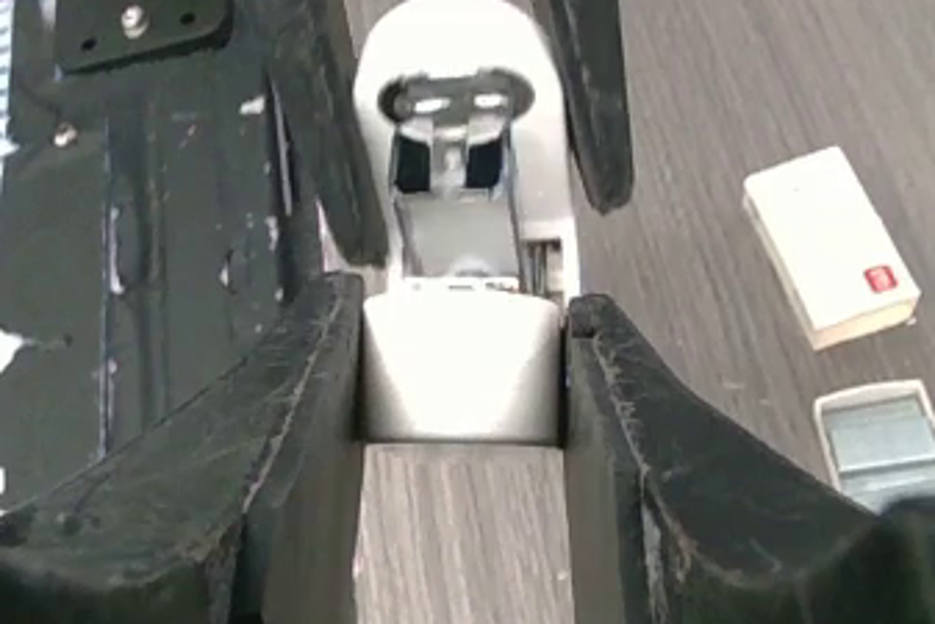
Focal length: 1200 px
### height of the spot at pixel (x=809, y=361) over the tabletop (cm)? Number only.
0.0

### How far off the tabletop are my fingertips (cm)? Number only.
19.9

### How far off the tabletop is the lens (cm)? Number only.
32.9

